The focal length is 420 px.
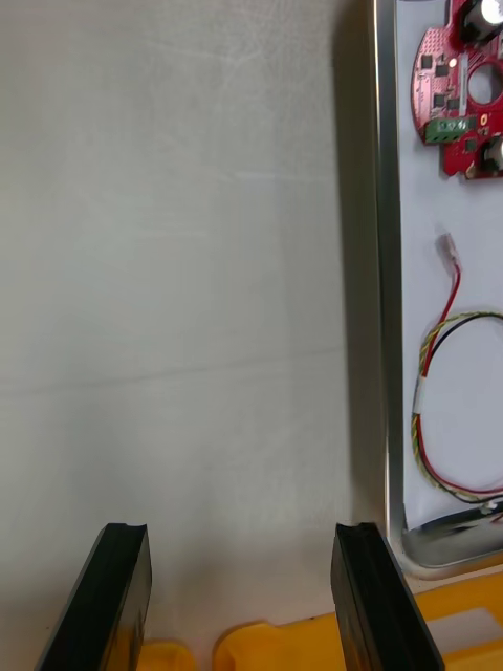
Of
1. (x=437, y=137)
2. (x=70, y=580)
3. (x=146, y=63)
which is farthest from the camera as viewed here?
(x=70, y=580)

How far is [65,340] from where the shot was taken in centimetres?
20.7

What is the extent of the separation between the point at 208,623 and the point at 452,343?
0.779 feet

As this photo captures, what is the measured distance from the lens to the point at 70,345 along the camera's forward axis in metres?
0.208

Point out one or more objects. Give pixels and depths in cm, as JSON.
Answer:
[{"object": "board", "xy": [461, 90], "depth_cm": 21.4}]

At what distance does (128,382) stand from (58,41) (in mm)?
158

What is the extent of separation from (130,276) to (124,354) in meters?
0.041

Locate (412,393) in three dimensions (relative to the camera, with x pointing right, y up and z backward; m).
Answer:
(0.104, -0.036, -0.254)

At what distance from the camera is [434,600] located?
0.913 ft

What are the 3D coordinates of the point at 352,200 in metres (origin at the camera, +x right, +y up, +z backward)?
(0.058, 0.071, -0.218)

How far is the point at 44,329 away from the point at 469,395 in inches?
9.97

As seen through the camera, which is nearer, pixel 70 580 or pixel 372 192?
pixel 372 192

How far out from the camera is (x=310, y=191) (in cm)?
21.3

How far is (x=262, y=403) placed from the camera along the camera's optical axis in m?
0.236

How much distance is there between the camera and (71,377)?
0.212m

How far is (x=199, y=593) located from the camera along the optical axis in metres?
0.261

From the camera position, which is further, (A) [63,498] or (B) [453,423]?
(B) [453,423]

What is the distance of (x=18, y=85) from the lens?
17.7 centimetres
